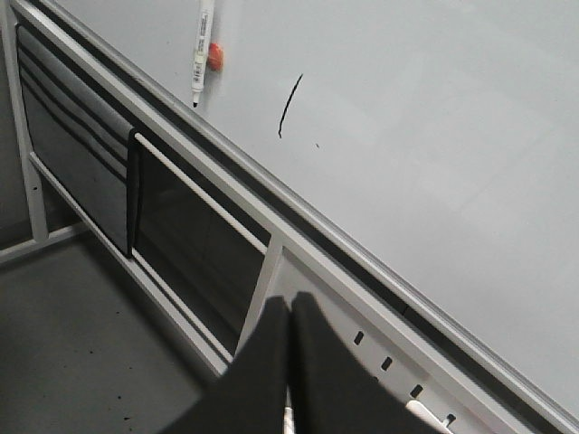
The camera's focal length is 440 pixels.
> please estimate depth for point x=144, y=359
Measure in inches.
Around 44.6 in.
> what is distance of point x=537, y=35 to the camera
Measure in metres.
Around 0.284 m.
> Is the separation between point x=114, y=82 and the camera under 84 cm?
Yep.
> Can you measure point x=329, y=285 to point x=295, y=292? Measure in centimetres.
Around 7.4 cm.
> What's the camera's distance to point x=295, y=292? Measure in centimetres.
Around 54.3 cm.
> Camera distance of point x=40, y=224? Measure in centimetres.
Around 118.9 cm.
